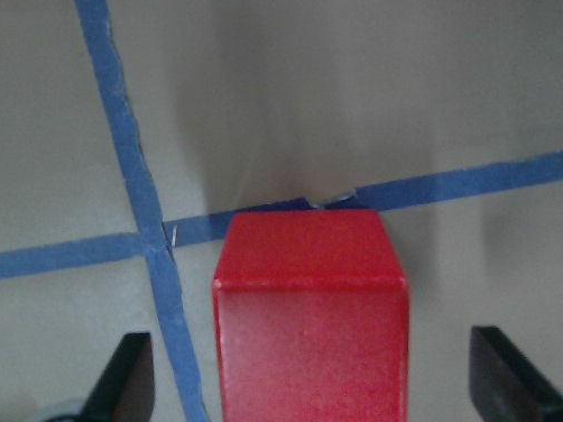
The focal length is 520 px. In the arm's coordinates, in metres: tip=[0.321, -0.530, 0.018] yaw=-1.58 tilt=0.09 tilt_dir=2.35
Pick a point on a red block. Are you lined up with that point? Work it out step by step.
Red block: at (310, 290)
Spot straight below the gripper: (307, 340)
Offset right in the image ≈ 0.001 m
Offset up in the image ≈ 0.028 m
Image right, in the arm's axes = (cos(yaw), sin(yaw)) = (cos(-1.58), sin(-1.58)) = (-0.009, -1.000)
Image up, in the arm's axes = (-sin(yaw), cos(yaw)) = (1.000, -0.009)
Move = offset right × image right + offset up × image up = 0.001 × (-0.009, -1.000) + 0.028 × (1.000, -0.009) = (0.028, -0.001) m
Target = tip + move = (0.321, -0.530) + (0.028, -0.001) = (0.349, -0.531) m
Length of the move = √(0.028² + (-0.001)²) = 0.028 m
Lined up (within 0.02 m)? 0.028 ≥ 0.02, so no
